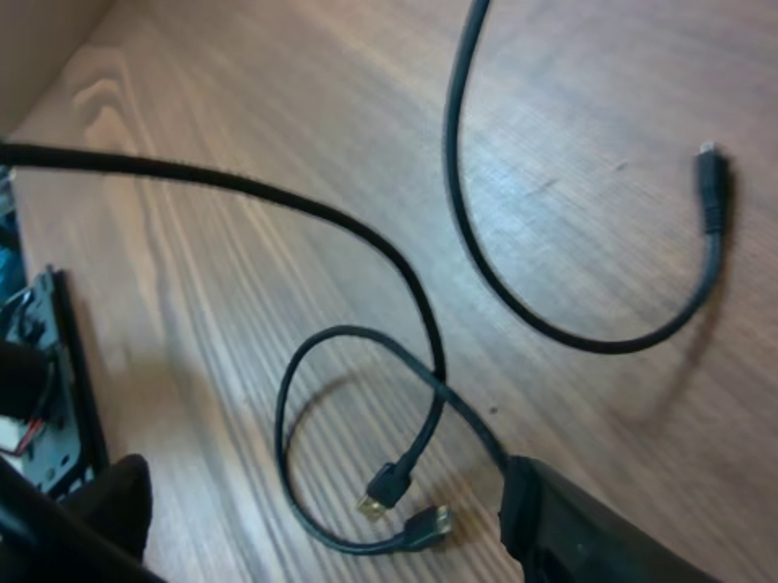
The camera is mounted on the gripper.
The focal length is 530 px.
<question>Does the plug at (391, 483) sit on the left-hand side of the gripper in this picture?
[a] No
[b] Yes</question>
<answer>[a] No</answer>
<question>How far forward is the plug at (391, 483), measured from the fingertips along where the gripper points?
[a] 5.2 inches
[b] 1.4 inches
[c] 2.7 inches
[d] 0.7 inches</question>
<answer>[a] 5.2 inches</answer>
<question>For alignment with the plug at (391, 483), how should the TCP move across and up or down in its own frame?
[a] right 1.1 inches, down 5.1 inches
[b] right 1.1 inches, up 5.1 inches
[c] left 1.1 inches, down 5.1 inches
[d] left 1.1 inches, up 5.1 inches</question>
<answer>[a] right 1.1 inches, down 5.1 inches</answer>
